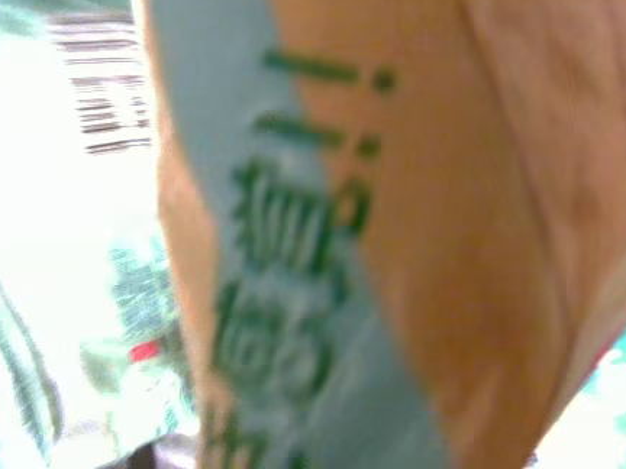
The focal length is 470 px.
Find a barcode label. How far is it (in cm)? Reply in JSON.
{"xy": [96, 41], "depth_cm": 7.4}
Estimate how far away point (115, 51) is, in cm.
7.6
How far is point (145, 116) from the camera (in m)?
0.08
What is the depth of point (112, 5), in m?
0.07
